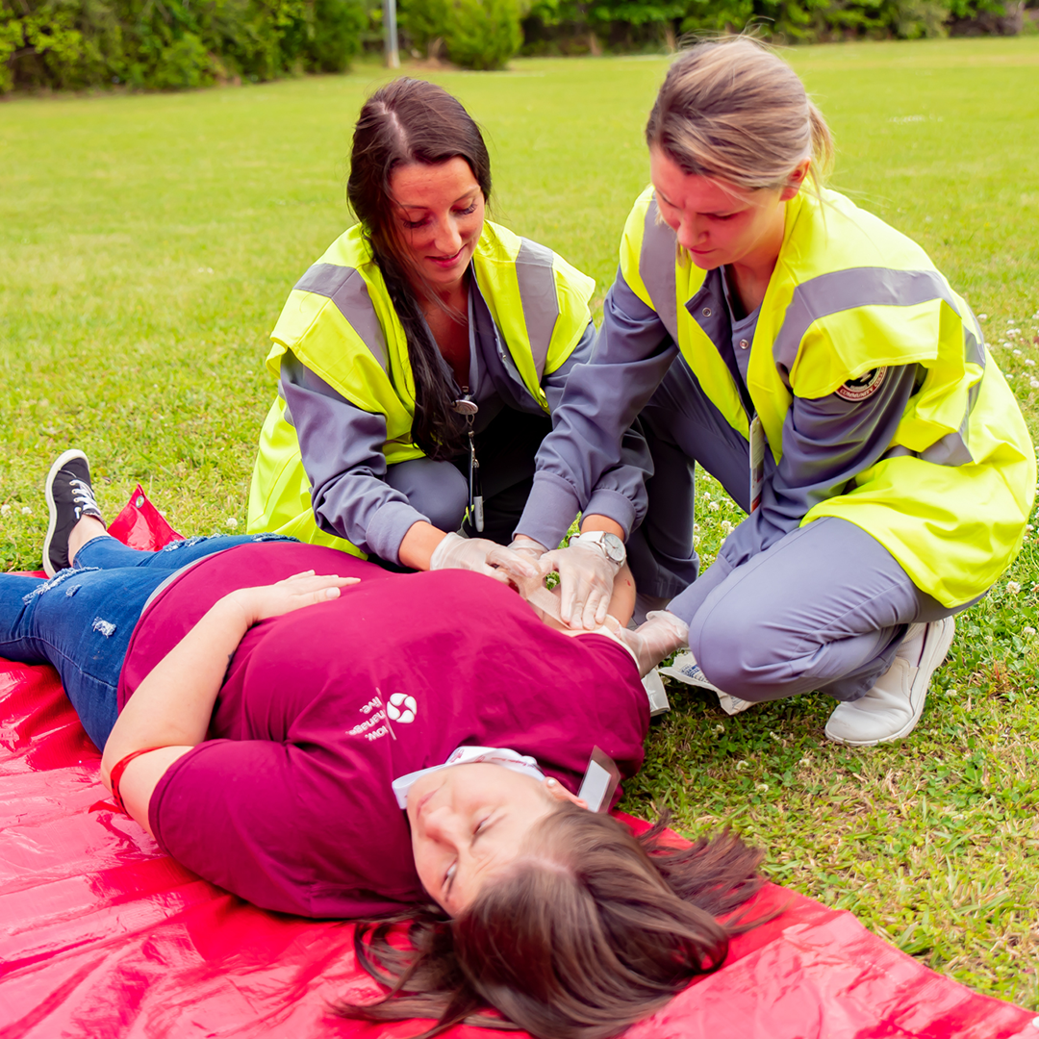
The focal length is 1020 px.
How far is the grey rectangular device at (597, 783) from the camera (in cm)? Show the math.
Edge pixels: (609, 756), (591, 810)
True size ≈ 11.4 cm
Size in the image = √((609 − 591)² + (810 − 756)²) = 57 px
Distance = focal length × true size / size in the image = 1020 × 11.4 / 57 = 204.0 cm
